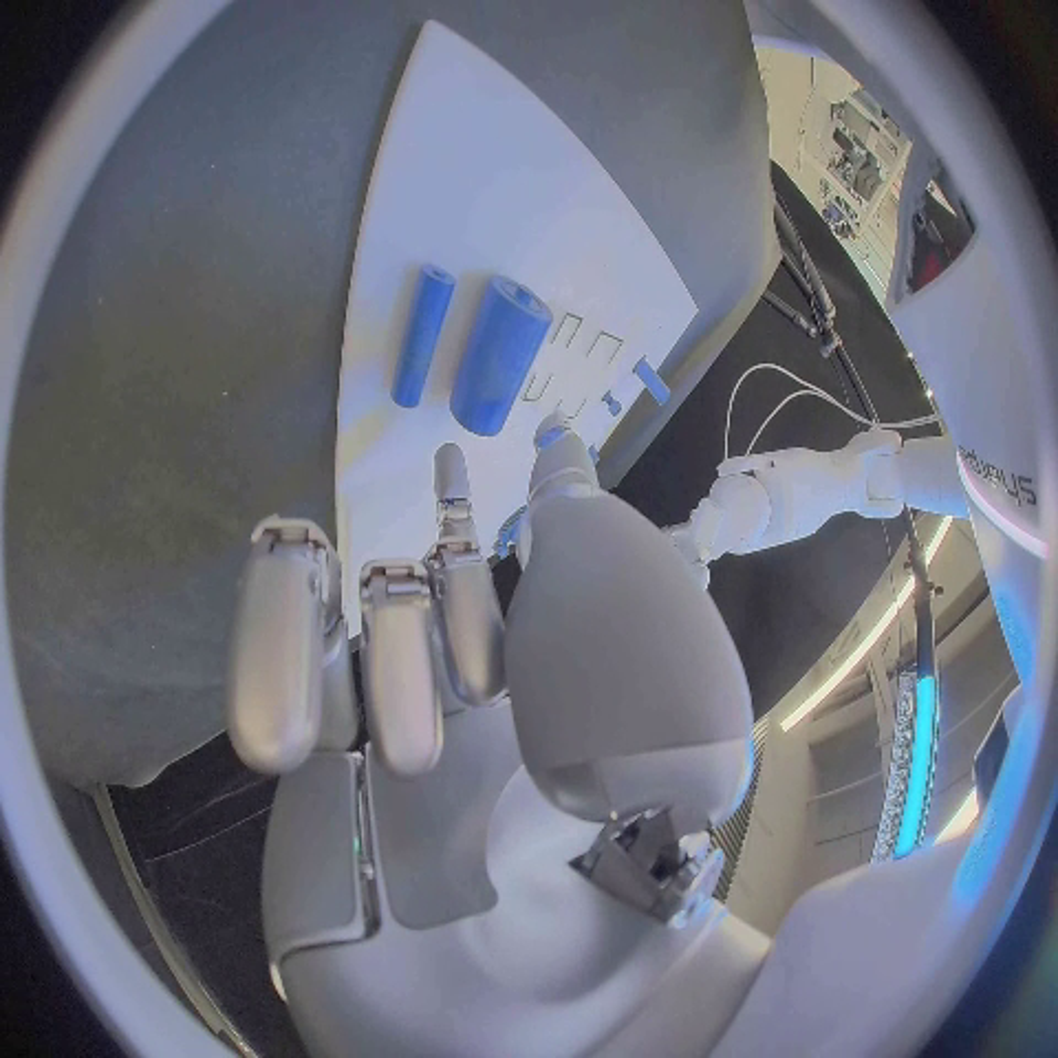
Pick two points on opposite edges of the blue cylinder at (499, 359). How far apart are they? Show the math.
True size ~ 3.0 cm
Opposite edges: (467, 345), (526, 371)
Size in pixels = sqrt((526 - 467)**2 + (371 - 345)**2) = 64 px
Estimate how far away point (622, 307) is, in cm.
20.1
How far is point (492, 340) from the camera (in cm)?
12.5
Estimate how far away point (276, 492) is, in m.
0.12
